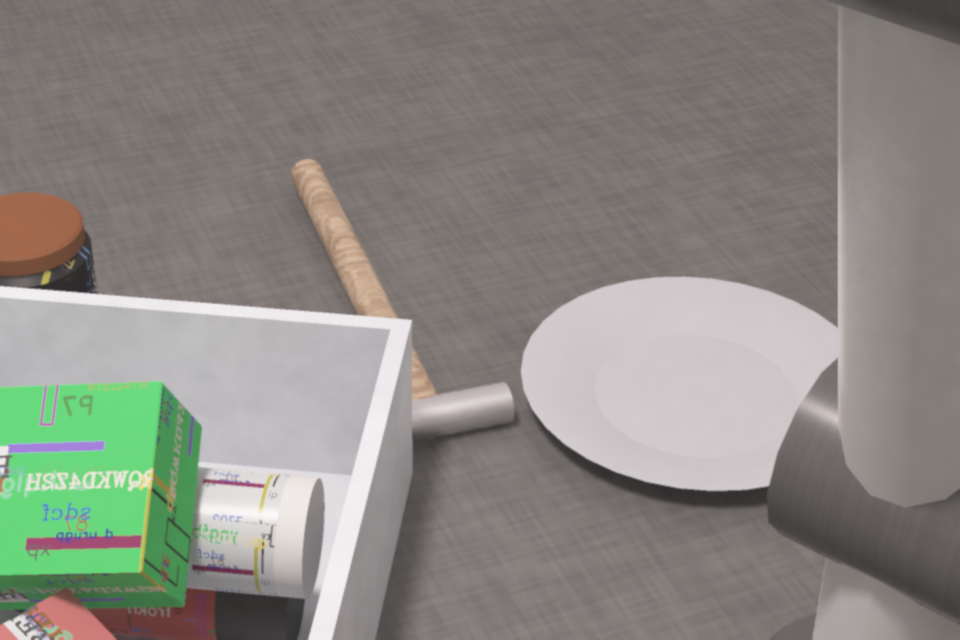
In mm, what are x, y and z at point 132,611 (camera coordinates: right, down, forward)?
(-192, 161, 1033)

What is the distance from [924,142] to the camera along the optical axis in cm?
70.5

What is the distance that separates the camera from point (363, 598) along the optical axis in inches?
39.75

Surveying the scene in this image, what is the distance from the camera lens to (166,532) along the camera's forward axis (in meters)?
0.926

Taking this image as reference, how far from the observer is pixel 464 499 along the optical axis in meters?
1.175

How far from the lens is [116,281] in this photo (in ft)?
4.478

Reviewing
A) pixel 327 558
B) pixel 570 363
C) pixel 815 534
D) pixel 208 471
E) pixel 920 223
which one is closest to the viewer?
pixel 920 223

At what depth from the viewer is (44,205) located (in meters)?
1.215

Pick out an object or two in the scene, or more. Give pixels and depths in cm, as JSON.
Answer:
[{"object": "plate", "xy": [677, 378], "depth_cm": 127.5}]

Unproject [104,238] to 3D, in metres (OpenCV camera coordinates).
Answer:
(-0.284, -0.062, 1.411)

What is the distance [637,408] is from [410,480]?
16.6 cm

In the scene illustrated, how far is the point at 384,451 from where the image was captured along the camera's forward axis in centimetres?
104.7

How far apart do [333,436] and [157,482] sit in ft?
0.861

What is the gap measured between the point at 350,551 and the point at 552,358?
349 mm

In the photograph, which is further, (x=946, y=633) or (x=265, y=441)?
(x=265, y=441)

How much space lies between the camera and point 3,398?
0.942 metres

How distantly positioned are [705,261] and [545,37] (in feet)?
1.248

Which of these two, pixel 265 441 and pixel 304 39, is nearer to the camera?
pixel 265 441
